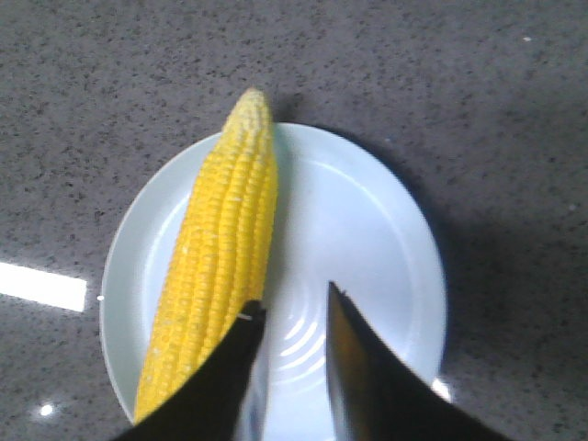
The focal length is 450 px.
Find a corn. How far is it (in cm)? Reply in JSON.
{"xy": [219, 259], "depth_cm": 20.5}
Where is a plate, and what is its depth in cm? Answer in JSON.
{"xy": [352, 229], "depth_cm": 22.7}
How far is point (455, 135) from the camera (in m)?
0.221
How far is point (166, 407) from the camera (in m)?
0.071
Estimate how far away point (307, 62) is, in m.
0.251
